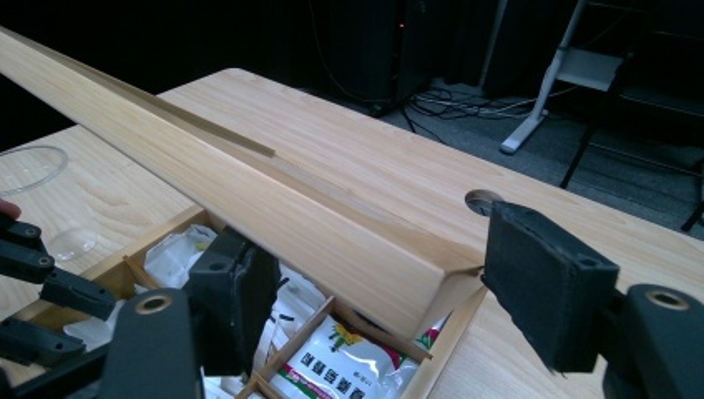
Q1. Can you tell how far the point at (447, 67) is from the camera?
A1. 232.2 cm

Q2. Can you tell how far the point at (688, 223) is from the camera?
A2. 139.9 cm

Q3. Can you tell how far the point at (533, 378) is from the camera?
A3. 27.6 cm

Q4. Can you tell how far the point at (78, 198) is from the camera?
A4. 33.5 cm

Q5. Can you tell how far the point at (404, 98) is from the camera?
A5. 204.9 cm

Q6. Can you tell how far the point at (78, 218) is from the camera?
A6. 33.9 cm

